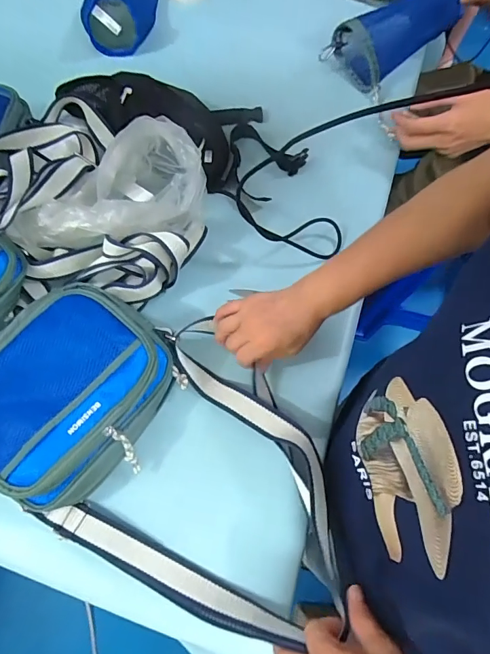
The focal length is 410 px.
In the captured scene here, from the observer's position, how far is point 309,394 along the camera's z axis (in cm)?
49.7

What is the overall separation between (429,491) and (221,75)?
0.776m

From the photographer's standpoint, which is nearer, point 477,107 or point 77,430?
point 77,430

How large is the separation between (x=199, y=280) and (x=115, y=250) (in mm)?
118

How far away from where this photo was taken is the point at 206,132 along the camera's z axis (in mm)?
591

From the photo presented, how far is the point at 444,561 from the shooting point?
22.6cm

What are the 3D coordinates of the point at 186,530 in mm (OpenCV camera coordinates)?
(-64, 217, 438)

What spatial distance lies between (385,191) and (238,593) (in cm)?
59.0

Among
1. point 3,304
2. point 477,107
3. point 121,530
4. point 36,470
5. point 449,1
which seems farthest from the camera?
point 449,1

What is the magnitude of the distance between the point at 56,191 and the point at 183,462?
0.369 m

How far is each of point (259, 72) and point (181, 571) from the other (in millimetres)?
814

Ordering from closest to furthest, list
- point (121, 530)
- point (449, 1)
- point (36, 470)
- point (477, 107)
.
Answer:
point (36, 470) → point (121, 530) → point (477, 107) → point (449, 1)

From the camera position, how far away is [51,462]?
1.270ft

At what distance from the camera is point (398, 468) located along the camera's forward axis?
0.297m

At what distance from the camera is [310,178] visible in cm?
64.5

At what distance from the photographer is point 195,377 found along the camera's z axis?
48.4 cm

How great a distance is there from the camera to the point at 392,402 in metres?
0.292

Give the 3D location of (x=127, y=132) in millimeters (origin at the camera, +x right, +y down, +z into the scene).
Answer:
(-145, -238, 491)

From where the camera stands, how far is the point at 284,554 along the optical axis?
0.430 m

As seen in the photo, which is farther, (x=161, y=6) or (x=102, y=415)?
(x=161, y=6)

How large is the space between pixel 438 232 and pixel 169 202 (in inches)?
11.68

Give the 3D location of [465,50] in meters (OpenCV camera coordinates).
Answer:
(0.900, -1.134, 1.715)

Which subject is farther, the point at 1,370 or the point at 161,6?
the point at 161,6
